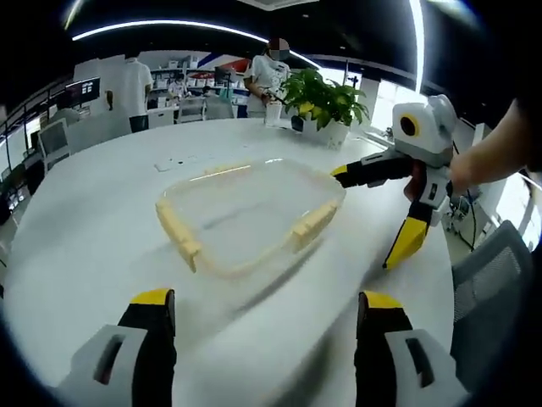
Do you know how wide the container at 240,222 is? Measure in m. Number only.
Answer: 0.127
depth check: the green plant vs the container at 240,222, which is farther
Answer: green plant
